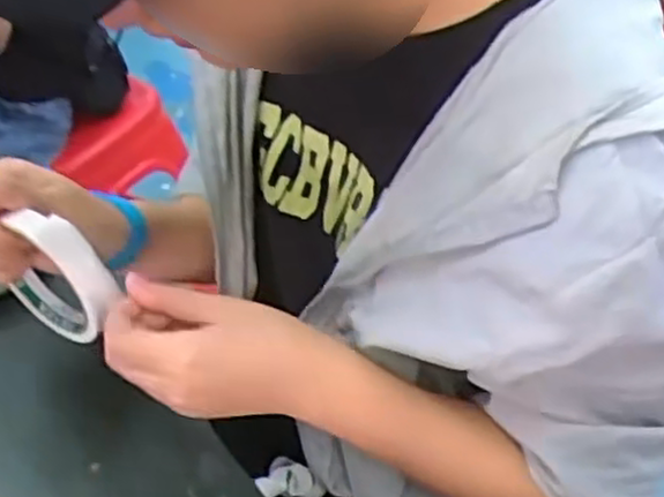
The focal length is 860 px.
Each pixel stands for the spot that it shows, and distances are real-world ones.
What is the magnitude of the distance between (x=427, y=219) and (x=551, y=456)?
0.16m

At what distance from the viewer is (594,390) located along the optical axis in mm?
463

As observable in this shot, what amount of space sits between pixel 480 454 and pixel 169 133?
87.0 cm

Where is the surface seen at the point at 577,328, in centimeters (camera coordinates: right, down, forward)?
(12.0, 3.9, 41.6)

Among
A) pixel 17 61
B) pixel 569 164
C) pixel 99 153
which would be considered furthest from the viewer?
pixel 99 153

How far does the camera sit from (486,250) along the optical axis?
43.0 cm

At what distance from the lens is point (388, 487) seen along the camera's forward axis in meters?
0.60

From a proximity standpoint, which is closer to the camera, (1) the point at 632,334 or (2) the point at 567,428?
(1) the point at 632,334

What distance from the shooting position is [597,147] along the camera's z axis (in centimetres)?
40.2

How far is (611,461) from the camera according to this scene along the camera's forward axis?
1.591 ft

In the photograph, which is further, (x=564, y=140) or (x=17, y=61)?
(x=17, y=61)

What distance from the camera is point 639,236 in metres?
0.41

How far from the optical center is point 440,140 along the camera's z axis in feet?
1.47

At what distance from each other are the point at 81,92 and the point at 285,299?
2.147ft

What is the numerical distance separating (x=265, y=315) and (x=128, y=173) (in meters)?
0.90

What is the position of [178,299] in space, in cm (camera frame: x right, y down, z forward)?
(-8.6, 2.8, 48.1)

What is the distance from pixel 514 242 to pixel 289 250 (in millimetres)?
230

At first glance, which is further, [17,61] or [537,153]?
[17,61]

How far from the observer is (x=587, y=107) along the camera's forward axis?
0.41 m

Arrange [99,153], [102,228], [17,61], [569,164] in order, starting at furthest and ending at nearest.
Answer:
[99,153] > [17,61] > [102,228] > [569,164]

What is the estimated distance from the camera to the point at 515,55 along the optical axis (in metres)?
0.42

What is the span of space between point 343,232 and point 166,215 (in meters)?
0.13

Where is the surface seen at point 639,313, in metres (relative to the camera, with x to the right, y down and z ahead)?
(0.149, 0.031, 0.411)
